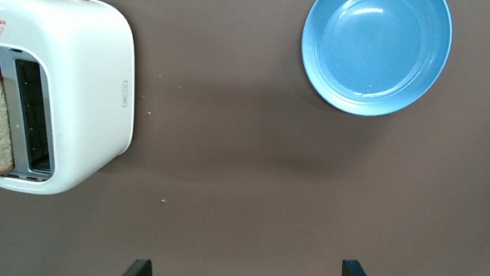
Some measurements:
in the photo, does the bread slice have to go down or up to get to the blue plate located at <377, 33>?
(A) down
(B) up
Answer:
(B)
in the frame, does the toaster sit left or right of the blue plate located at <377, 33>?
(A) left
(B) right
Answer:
(A)
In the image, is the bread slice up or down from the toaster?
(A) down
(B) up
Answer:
(A)
